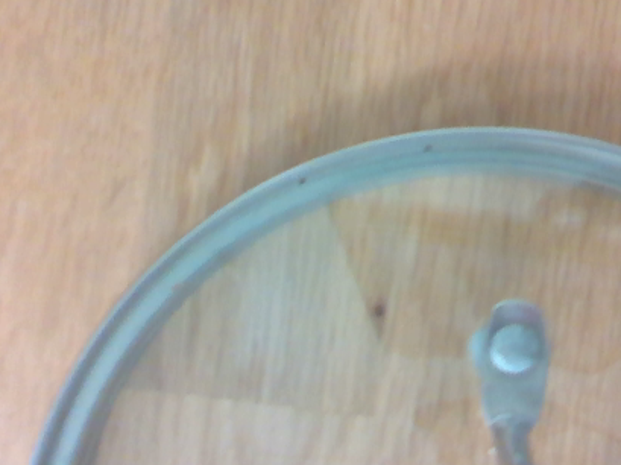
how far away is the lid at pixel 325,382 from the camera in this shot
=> approximately 18.6 cm
